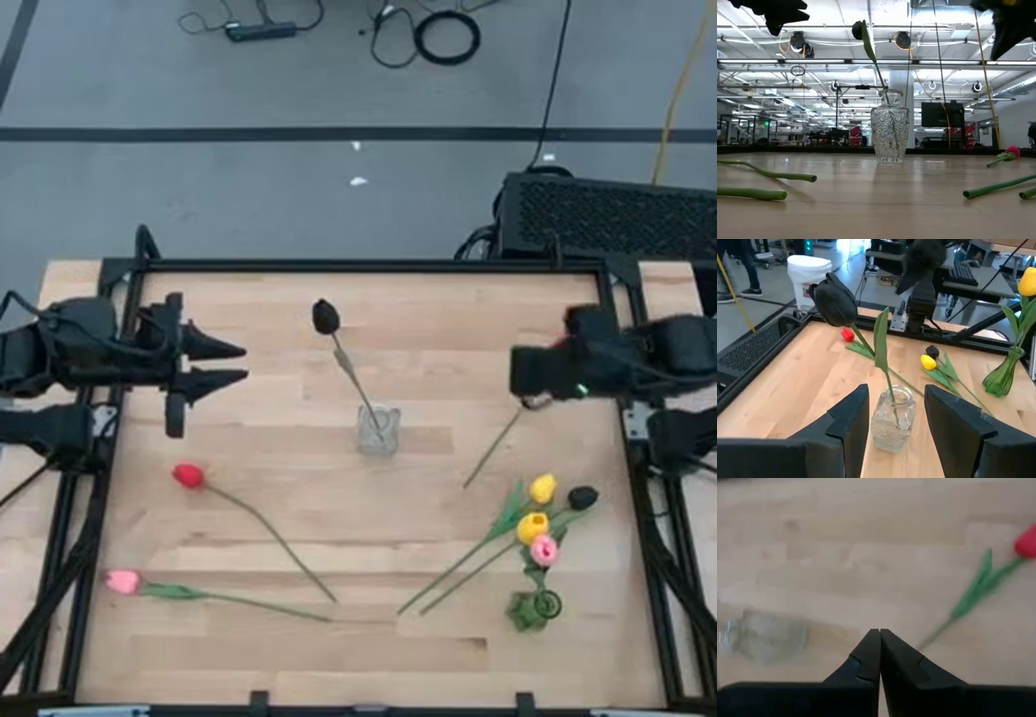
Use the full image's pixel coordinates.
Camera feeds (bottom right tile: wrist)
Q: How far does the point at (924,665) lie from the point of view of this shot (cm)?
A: 6.9 cm
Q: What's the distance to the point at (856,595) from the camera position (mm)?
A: 343 mm
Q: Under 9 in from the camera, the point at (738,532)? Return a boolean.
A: false
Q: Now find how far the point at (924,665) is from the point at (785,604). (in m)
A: 0.365 m
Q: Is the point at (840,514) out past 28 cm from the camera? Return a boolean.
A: true
